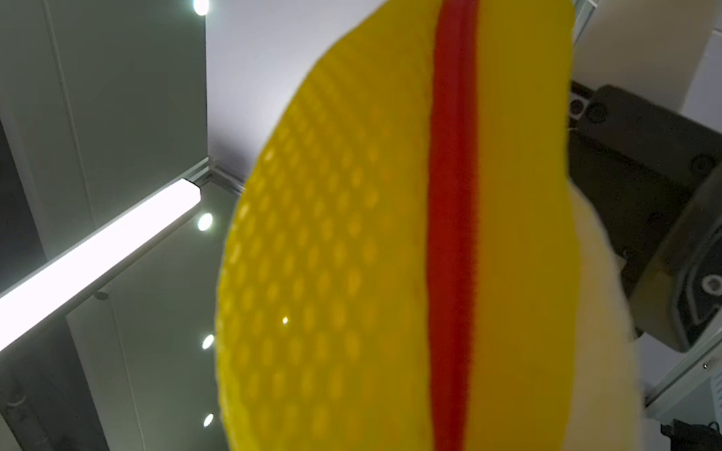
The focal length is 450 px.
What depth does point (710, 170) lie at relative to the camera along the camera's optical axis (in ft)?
0.483

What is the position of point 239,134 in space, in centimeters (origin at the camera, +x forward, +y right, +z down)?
(90.3, -23.2, -16.7)

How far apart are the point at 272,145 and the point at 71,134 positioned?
2.406m

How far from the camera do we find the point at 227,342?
7.2 centimetres

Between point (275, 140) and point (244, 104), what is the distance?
0.827 metres

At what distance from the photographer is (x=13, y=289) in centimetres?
67.5

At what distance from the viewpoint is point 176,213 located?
0.854m

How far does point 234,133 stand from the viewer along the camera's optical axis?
35.71 inches

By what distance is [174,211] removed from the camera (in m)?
0.856

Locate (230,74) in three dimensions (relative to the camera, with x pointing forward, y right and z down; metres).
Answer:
(0.833, -0.232, -0.255)

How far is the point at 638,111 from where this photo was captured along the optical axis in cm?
15.9

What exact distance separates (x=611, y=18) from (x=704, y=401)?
685 mm

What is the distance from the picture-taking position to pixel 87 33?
1.922 m

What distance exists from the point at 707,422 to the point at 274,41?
83.4cm

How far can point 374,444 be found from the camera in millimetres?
62

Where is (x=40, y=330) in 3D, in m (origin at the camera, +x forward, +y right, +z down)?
(0.672, -0.438, 0.134)
